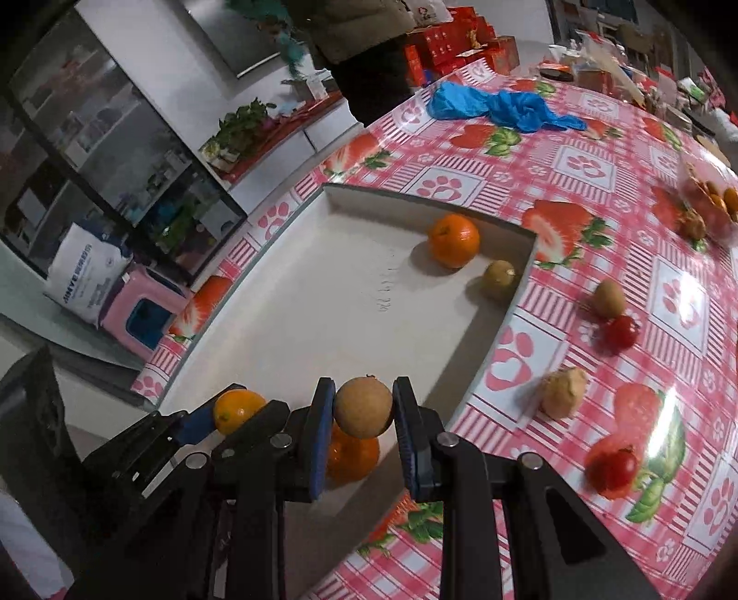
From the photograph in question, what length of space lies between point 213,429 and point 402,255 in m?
0.188

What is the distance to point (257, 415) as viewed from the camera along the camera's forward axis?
13.5 cm

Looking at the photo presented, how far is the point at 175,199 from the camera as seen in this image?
1.088m

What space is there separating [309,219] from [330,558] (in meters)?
0.290

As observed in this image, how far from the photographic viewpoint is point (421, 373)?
6.89 inches

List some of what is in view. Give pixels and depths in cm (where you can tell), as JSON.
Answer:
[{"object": "round tan fruit", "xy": [364, 406], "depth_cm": 10.1}, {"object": "small red fruit", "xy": [620, 330]}, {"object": "pale knobbly fruit", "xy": [562, 393], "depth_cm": 11.7}, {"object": "crumpled blue bag", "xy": [502, 108], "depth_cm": 27.5}]

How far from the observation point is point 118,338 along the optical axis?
810 mm

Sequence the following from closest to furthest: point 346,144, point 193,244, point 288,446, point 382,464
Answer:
point 288,446, point 382,464, point 346,144, point 193,244

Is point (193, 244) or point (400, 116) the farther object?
point (193, 244)

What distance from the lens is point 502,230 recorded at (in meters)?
0.172

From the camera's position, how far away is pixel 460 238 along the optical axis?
17.7 cm

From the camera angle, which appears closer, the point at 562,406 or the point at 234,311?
the point at 562,406

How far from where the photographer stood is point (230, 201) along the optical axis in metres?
1.277

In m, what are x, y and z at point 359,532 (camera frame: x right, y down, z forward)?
(-0.001, 0.133, 0.137)

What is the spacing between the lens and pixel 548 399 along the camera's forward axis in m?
0.126

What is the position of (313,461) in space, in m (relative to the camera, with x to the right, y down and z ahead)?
(-0.013, 0.040, 0.070)

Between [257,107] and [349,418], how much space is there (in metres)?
1.720

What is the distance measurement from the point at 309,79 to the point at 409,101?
60.32 inches
